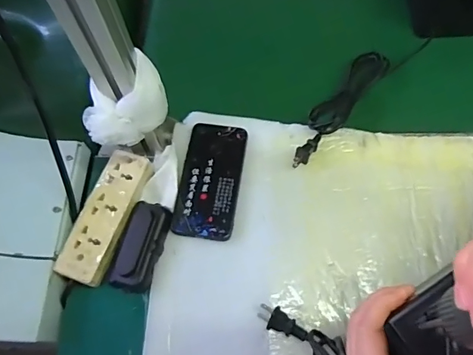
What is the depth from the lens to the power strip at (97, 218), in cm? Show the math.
Opposite edges: (135, 154), (74, 280)
Physical span parallel to the image plane ≈ 17.3 cm
Span in the image = √((135 - 74)² + (280 - 154)²) = 140 px
Focal length ≈ 430 px
Distance = focal length · physical span / span in the image = 430 · 17.3 / 140 = 53.1 cm
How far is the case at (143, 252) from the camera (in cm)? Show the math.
Opposite edges: (157, 203), (125, 290)
Physical span parallel to the image plane ≈ 10.9 cm
Span in the image = √((157 - 125)² + (290 - 203)²) = 93 px
Distance = focal length · physical span / span in the image = 430 · 10.9 / 93 = 50.4 cm
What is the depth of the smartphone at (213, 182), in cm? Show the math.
Opposite edges: (218, 125), (200, 238)
Physical span parallel to the image plane ≈ 14.5 cm
Span in the image = √((218 - 200)² + (238 - 125)²) = 114 px
Distance = focal length · physical span / span in the image = 430 · 14.5 / 114 = 54.7 cm
